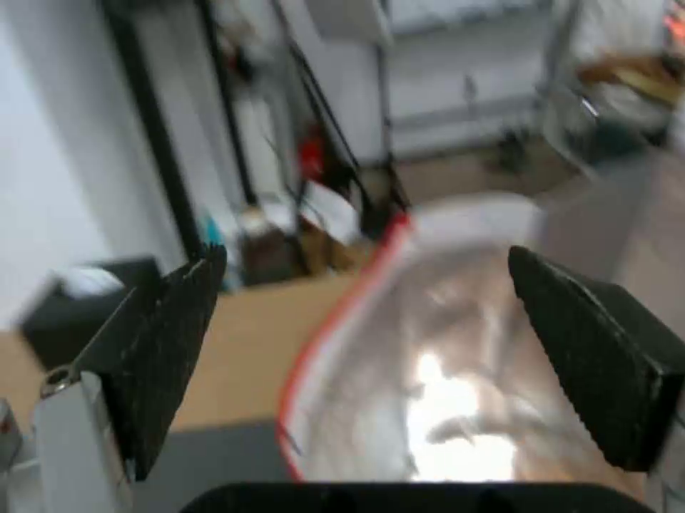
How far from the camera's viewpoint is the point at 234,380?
0.559 m

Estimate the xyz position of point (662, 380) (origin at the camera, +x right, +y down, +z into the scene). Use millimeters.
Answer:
(66, 19, 72)

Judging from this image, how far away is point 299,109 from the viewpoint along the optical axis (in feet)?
9.038

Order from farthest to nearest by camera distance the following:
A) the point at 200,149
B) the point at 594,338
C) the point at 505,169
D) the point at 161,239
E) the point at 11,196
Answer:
1. the point at 505,169
2. the point at 200,149
3. the point at 161,239
4. the point at 11,196
5. the point at 594,338

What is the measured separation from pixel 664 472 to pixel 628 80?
162.3cm

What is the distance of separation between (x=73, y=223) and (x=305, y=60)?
7.595 ft

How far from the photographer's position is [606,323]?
0.085 m

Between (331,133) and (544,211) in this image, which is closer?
(544,211)

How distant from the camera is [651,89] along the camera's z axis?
1188mm

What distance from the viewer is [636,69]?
49.51 inches

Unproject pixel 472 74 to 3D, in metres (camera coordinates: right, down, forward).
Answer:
(1.023, -1.093, 2.779)

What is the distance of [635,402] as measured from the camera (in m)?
0.077

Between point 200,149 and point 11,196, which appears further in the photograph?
point 200,149

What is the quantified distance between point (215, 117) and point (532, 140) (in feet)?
8.580

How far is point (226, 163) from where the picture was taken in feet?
4.470

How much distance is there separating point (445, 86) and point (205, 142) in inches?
86.68

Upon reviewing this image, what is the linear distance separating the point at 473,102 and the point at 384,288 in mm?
2993

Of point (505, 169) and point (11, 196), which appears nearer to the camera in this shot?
point (11, 196)

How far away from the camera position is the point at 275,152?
1833 millimetres

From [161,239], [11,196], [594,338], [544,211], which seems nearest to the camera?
[594,338]

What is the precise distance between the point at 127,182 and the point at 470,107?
2725 mm

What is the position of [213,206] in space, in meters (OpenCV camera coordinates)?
(-0.450, -0.126, 1.193)

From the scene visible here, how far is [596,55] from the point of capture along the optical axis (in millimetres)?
1478
